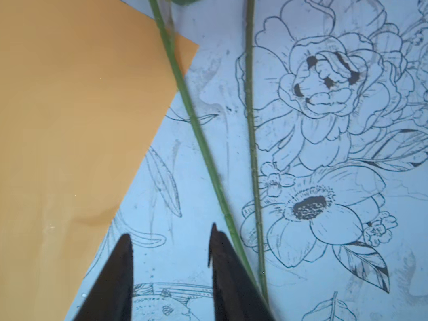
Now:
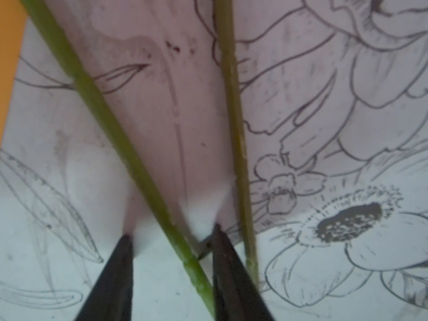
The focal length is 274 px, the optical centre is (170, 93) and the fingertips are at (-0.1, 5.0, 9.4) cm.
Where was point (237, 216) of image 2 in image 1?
[252, 195]
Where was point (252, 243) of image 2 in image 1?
[259, 214]
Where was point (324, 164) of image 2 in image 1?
[293, 170]
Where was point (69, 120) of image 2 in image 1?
[182, 135]
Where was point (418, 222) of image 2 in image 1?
[347, 212]
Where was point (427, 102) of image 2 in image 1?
[337, 143]
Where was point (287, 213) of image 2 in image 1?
[277, 197]
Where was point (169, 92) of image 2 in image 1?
[225, 127]
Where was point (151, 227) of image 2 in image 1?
[210, 195]
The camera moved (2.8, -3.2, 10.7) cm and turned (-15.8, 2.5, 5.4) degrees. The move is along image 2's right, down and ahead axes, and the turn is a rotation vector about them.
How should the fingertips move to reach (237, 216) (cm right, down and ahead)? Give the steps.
Match in image 1: (252, 195)
Lens distortion: small
Without the rotation = (252, 195) rotated by (15.8, -2.5, -5.4) degrees = (240, 108)
Disparity in y = 108 - 216 = -108 px
Pixels from centre = 108 - 93 = 15 px
Depth = (focal length × move down - pixels from centre × move ahead) / disparity = (274 × (-3.2) - 15 × 10.7) / (-108) = (-876.8 - 160.5) / (-108) = -1037.3 / (-108) = 9.6 cm
Right of the camera ≈ 2.4 cm
Down from the camera ≈ 4.1 cm
From the fingertips = (right, down, depth) - fingertips = (2.4, 4.1, 9.6) - (-0.1, 5.0, 9.4) = (2.5, -0.9, 0.2) cm
Between the fingers? maybe
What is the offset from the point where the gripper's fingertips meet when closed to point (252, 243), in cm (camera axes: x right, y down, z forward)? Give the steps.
Match in image 1: (259, 214)
Lens distortion: small
Without the rotation = (259, 214) rotated by (15.8, -2.5, -5.4) degrees = (247, 123)
Disparity in y = 123 - 243 = -120 px
Pixels from centre = 123 - 93 = 30 px
Depth = (focal length × move down - pixels from centre × move ahead) / disparity = (274 × (-3.2) - 30 × 10.7) / (-120) = (-876.8 - 321) / (-120) = -1197.8 / (-120) = 10.0 cm
Right of the camera ≈ 3.0 cm
Down from the camera ≈ 5.1 cm
From the fingertips = (right, down, depth) - fingertips = (3.0, 5.1, 10.0) - (-0.1, 5.0, 9.4) = (3.1, 0.1, 0.6) cm
Between the fingers? maybe
